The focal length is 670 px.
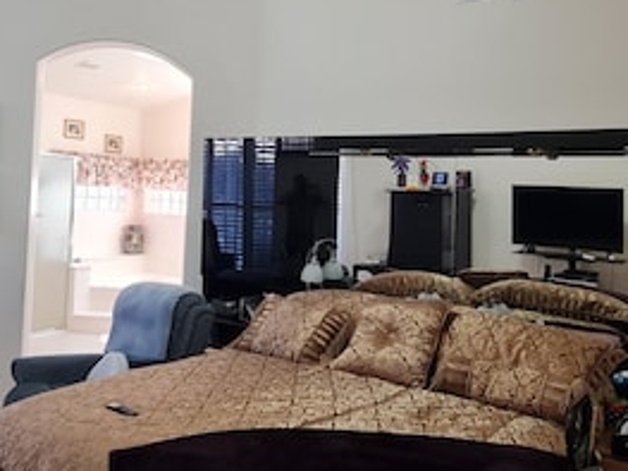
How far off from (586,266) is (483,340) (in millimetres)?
565

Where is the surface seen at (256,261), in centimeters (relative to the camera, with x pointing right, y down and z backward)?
(-33, 14, -387)

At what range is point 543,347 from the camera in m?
2.63

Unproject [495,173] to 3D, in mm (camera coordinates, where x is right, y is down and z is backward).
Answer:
(853, -299, -3125)

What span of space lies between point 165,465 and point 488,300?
5.77 ft

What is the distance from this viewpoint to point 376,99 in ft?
11.7

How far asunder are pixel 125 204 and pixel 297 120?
4.86 m

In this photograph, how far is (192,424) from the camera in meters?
2.25

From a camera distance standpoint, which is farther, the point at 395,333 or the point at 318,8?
the point at 318,8

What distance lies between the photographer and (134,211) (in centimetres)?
828

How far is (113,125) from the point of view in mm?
8035

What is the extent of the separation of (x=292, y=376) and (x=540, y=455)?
3.72 feet

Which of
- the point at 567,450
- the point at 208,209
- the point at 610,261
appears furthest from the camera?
the point at 208,209

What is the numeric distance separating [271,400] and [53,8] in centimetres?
301

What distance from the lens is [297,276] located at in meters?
3.74

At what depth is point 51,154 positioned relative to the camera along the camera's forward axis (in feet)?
23.1

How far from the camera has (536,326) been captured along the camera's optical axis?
9.09 ft

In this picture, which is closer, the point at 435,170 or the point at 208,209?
the point at 435,170

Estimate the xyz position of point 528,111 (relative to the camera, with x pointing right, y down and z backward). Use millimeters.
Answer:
(991, -579, -3048)

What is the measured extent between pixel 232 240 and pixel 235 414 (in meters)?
1.72

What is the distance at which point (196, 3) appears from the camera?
13.5 ft

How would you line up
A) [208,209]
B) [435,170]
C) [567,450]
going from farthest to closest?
[208,209] > [435,170] > [567,450]
